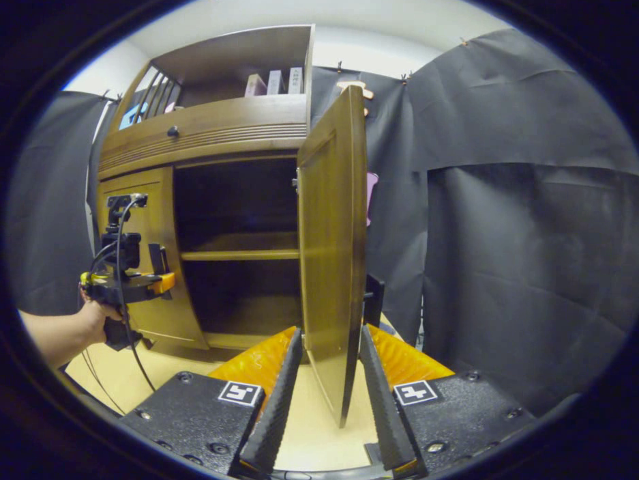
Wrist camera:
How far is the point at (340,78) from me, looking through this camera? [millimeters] That's 719 mm.
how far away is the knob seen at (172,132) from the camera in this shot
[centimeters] About 17.8 cm from the camera.
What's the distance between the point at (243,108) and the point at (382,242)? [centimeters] My estimate is 56.4 cm.
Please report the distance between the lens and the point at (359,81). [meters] About 0.713 m from the camera.
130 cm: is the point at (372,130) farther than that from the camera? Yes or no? No
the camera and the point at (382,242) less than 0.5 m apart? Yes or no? No
